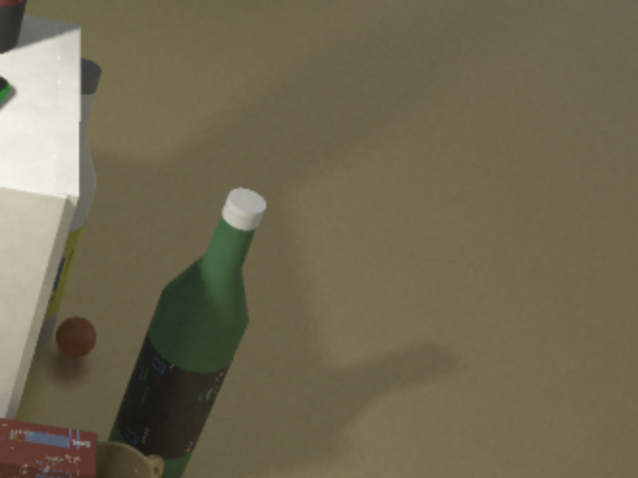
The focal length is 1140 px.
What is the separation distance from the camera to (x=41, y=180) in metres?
0.688

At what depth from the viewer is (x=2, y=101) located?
0.739 m

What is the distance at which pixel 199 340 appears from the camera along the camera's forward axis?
2.965ft

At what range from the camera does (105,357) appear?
1.113 m

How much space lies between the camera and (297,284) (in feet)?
4.308

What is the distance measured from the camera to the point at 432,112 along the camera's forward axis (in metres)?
1.760

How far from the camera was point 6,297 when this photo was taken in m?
0.726
